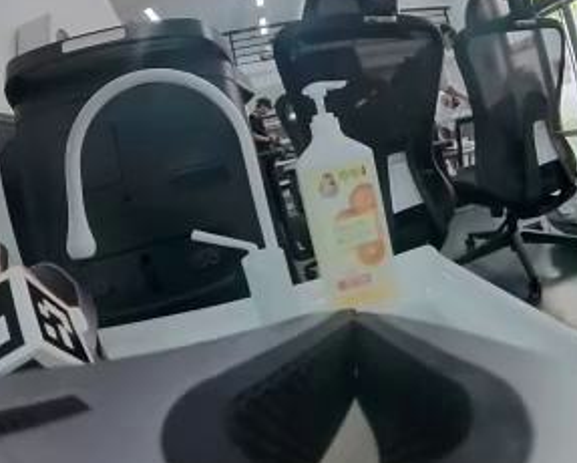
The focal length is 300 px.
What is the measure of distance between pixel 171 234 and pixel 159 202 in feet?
0.217

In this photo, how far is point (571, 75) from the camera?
2.896m

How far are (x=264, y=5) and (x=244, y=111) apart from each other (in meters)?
4.760

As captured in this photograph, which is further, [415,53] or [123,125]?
[415,53]

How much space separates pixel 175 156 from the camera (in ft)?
1.937

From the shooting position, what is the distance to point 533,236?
1083mm

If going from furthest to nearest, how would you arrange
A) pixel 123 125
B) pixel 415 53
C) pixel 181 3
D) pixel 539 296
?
pixel 181 3, pixel 539 296, pixel 415 53, pixel 123 125

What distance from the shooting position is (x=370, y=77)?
66.9cm

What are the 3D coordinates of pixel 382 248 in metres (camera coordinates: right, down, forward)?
(0.116, 0.024, 0.372)

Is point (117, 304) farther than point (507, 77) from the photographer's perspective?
No

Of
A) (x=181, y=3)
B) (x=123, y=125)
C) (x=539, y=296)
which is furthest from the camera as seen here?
(x=181, y=3)

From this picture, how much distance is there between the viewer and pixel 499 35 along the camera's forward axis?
67.9cm

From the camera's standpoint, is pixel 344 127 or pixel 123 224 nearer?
pixel 123 224

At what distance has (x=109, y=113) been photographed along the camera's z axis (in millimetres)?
550

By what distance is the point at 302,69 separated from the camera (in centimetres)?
63.9

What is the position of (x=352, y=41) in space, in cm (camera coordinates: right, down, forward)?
(13.8, -45.4, 62.5)

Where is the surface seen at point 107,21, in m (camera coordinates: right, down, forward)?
(-1.929, -1.935, 2.486)

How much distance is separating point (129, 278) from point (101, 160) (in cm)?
23.3

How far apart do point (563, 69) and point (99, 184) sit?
1.475 metres

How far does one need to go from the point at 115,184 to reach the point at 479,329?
2.092 feet

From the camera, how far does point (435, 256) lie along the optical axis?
1.455 ft

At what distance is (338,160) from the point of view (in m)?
0.345

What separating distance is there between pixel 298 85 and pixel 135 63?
1.147ft
